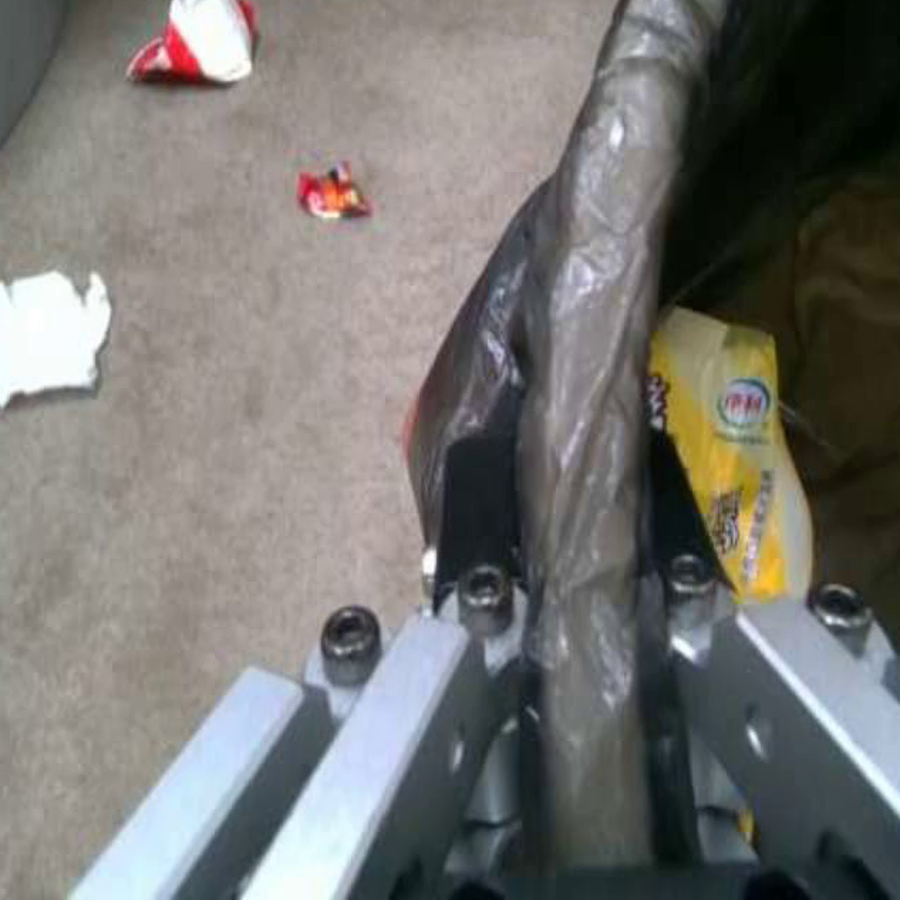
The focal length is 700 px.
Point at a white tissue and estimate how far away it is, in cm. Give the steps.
Pixel: (44, 336)
Opposite edges: (31, 276), (53, 393)
Apparent size = √((53 − 31)² + (393 − 276)²) = 119 px
Real size ≈ 9.3 cm
Depth = focal length × real size ÷ apparent size = 700 × 9.3 ÷ 119 = 54.7 cm
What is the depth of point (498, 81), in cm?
85.4
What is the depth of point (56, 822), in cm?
40.0
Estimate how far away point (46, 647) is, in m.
0.451
